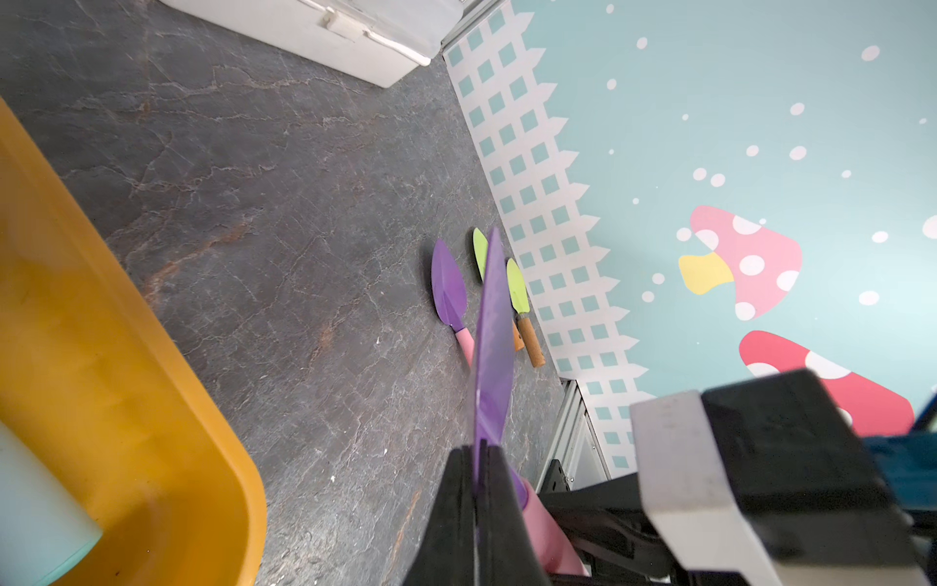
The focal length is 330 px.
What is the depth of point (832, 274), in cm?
49.1
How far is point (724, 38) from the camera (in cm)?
47.7
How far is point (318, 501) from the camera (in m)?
0.24
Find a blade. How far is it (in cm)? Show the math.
Location: (450, 298)
Endpoints: (438, 240), (456, 330)
Apparent size = √((456 - 438)² + (330 - 240)²) = 92 px
Physical size ≈ 11.2 cm
Distance from the camera = focal length × physical size / apparent size = 330 × 11.2 / 92 = 40.2 cm
